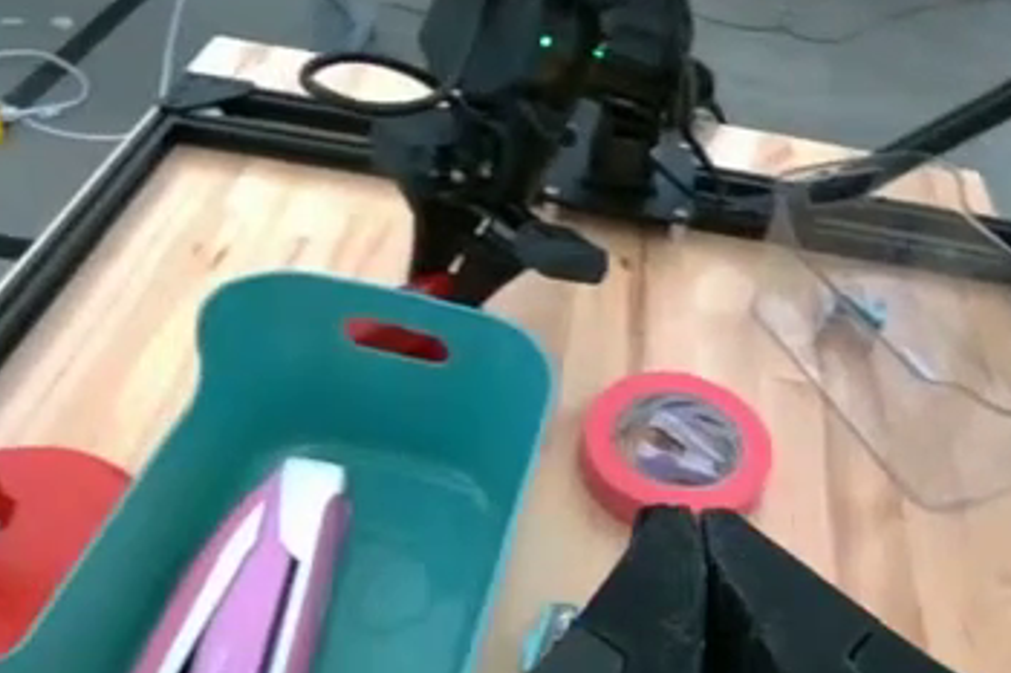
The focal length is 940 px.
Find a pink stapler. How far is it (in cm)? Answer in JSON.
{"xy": [220, 671], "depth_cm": 42.1}
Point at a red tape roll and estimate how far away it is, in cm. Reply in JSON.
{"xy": [677, 440], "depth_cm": 59.2}
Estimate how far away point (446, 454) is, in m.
0.54
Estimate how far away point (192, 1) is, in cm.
268.4
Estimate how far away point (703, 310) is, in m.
0.72
